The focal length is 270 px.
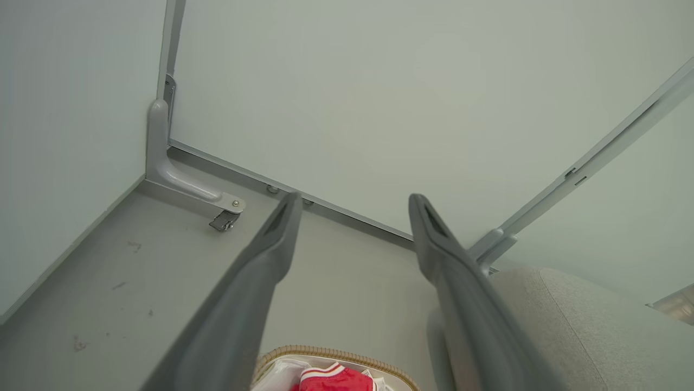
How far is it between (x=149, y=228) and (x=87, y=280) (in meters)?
0.142

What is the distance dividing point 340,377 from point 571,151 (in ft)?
2.456

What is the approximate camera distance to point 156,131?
0.479 meters

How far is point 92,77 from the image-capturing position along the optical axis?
300 mm

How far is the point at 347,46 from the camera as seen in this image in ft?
1.700

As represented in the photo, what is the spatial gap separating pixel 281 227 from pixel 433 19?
0.546 metres

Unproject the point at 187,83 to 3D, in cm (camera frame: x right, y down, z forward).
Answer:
(-34.6, -21.9, 56.2)

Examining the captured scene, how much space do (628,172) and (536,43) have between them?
0.513 m

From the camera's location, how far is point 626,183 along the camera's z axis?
28.44 inches

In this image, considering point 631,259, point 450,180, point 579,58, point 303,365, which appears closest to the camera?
point 303,365

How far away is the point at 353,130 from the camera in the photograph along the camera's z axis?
628 millimetres

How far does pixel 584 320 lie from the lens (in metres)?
0.454

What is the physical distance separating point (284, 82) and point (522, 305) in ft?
2.178

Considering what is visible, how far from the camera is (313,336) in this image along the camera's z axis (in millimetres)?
554

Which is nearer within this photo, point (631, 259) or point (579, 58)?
point (579, 58)

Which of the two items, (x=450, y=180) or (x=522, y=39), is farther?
(x=450, y=180)

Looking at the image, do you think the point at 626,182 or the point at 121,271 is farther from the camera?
the point at 626,182

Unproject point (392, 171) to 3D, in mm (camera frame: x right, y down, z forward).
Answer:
(118, -37, 700)

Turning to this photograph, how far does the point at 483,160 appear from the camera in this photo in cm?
67.9

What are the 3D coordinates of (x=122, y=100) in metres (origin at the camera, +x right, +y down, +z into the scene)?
(-0.329, -0.123, 0.372)

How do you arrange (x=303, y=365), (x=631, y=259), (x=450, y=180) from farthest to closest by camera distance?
(x=631, y=259) > (x=450, y=180) > (x=303, y=365)

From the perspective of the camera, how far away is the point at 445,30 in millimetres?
498

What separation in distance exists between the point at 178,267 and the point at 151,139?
25.8 centimetres
